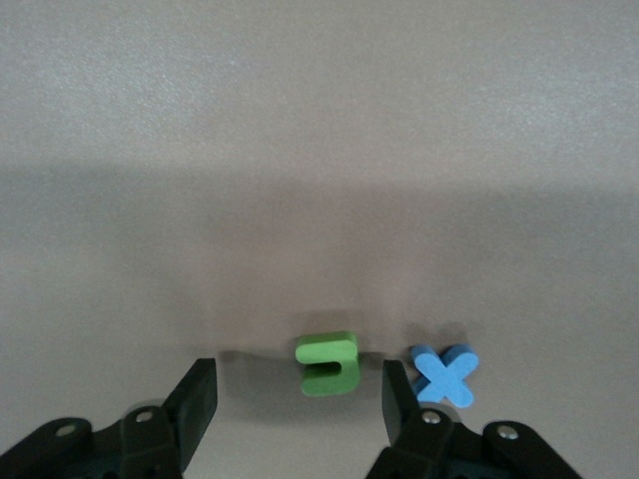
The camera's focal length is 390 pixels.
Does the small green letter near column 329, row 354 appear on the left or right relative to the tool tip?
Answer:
right
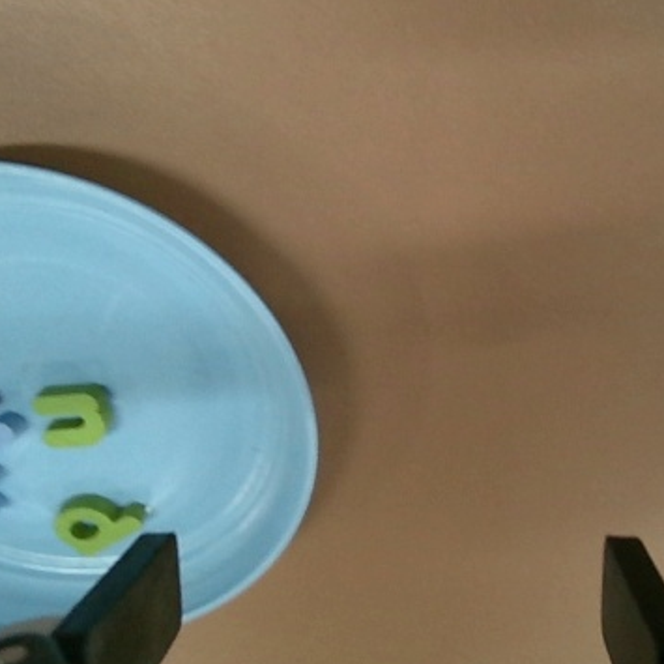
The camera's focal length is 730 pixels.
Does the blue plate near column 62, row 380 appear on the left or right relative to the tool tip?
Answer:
left
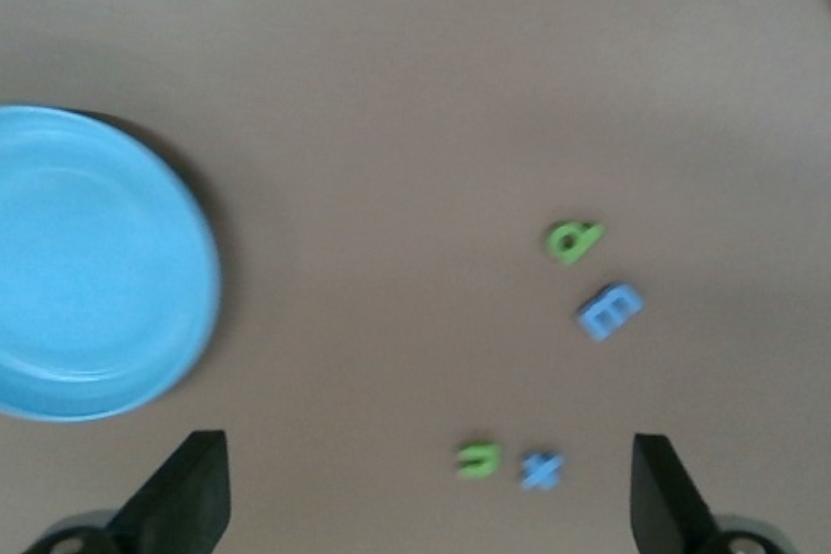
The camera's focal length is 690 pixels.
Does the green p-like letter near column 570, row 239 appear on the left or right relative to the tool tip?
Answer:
right
